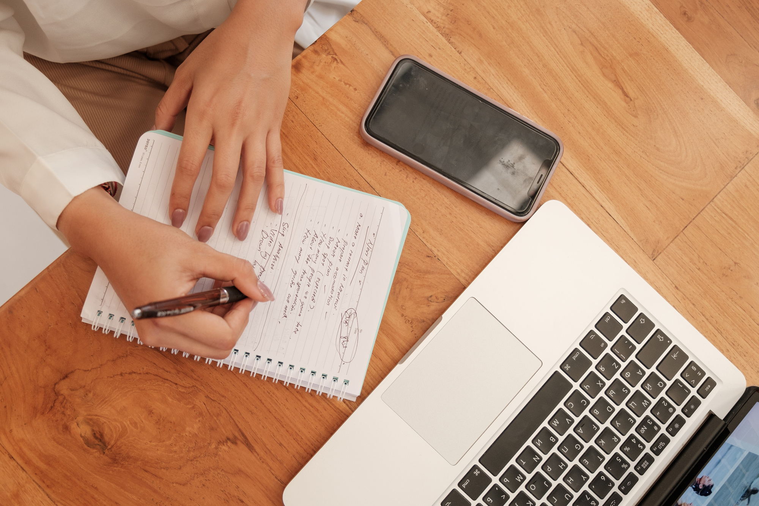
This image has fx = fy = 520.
Along its longest axis, the phone case at (438, 174) measures 15.3 cm.
The spiral notebook has a width of 16.0 cm.
Of the beige trousers and the smartphone, the one with the larger depth is the beige trousers.
A gripper closing on the phone case at (438, 174) needs an opening of about 7.7 cm.
The distance from the camera to the phone case at (438, 174) is 40.6 cm.
